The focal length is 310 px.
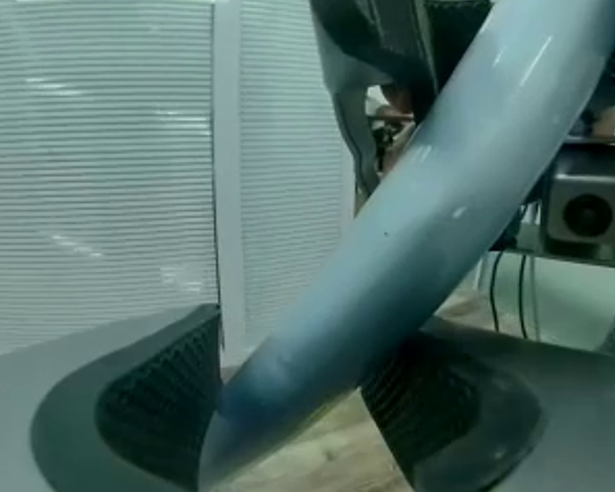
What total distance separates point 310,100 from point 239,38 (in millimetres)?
354

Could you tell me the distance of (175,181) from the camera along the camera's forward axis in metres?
1.03

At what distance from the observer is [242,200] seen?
114.6 centimetres

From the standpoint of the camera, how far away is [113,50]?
2.559 feet

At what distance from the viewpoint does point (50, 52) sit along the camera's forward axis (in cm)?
70.3

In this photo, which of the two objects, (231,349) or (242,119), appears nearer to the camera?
(242,119)

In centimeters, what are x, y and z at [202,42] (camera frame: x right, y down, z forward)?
(-36.0, -67.7, 87.2)

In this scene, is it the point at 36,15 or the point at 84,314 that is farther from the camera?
the point at 84,314

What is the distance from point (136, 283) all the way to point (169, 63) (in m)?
0.82

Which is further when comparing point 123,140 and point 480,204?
point 123,140

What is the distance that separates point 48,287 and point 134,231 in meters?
0.42

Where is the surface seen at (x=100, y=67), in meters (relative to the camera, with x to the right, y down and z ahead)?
(-0.690, -0.551, 0.787)

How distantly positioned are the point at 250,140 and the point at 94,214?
2.052 ft

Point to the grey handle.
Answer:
[443,183]

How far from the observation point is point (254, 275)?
1.28 metres

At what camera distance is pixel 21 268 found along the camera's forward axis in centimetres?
94.3

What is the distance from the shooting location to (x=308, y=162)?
118.4 centimetres

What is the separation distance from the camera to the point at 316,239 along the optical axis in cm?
132.5
